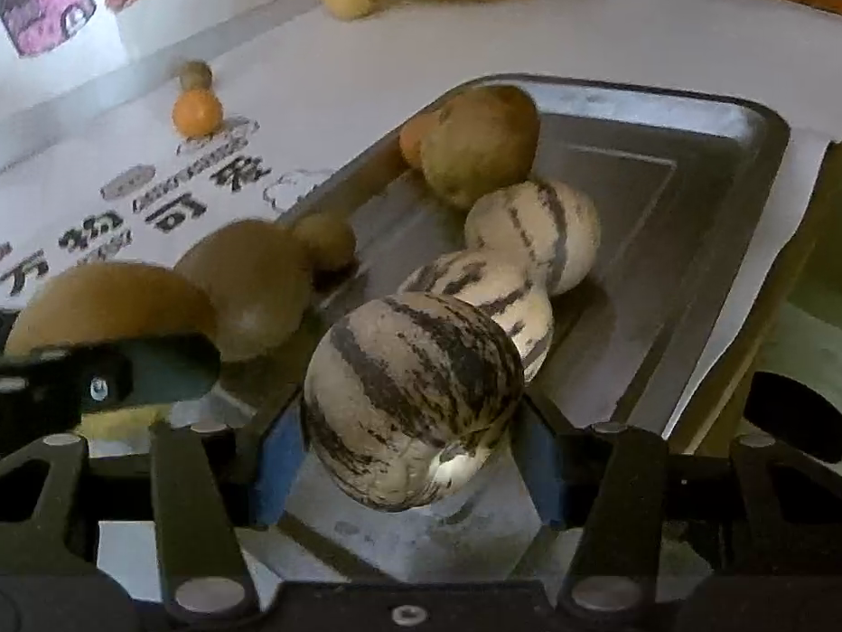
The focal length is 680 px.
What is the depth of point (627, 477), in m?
0.078
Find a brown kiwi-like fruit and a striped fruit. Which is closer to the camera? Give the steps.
Brown kiwi-like fruit: at (254, 268), depth ≈ 24.6 cm
Striped fruit: at (414, 382), depth ≈ 11.8 cm
Depths: 11.8 < 24.6
Closer: striped fruit
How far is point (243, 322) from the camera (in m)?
0.237
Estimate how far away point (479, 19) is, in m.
0.532
